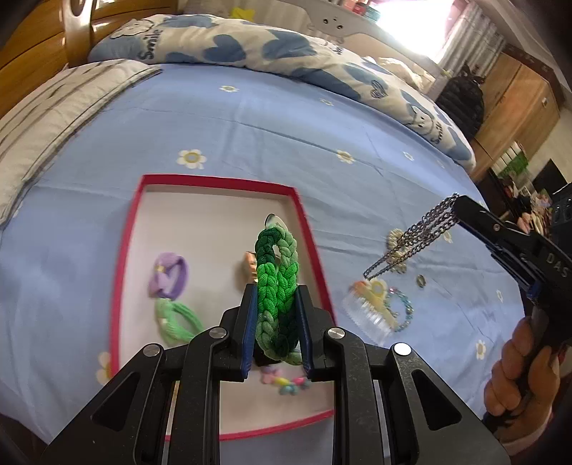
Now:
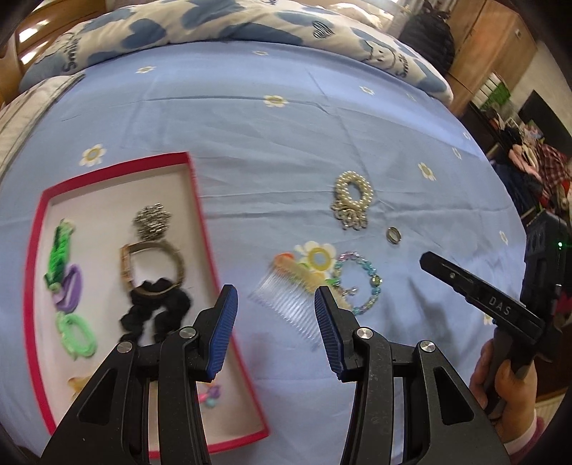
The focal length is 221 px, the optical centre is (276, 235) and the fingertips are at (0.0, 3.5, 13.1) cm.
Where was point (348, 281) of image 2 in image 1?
[393, 307]
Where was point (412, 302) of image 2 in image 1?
[427, 330]
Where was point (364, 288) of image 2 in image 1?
[402, 313]
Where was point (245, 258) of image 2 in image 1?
[333, 280]
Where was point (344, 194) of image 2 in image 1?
[394, 245]
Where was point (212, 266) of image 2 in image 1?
[324, 284]
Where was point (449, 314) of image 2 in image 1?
[451, 344]
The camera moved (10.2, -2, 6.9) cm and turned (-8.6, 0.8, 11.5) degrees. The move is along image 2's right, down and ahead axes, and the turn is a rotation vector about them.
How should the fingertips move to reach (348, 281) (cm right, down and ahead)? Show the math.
Same point in image 1: (393, 307)
Lens distortion: too large to triangulate
Estimated depth ≈ 21.4 cm
Right of the camera ≈ 7.4 cm
Down from the camera ≈ 4.7 cm
From the fingertips = (right, down, depth) - fingertips = (7.4, 4.7, 21.4) - (0.0, 3.5, 13.1) = (7.4, 1.2, 8.3) cm
Would the fingertips close on that exact spot? no
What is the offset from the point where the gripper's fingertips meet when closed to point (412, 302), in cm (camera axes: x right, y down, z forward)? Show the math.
Same point in image 1: (427, 330)
Lens distortion: too large to triangulate
Estimated depth ≈ 21.5 cm
Right of the camera ≈ 15.9 cm
Down from the camera ≈ 7.7 cm
From the fingertips = (right, down, depth) - fingertips = (15.9, 7.7, 21.5) - (0.0, 3.5, 13.1) = (15.9, 4.2, 8.4) cm
Would the fingertips close on that exact spot? no
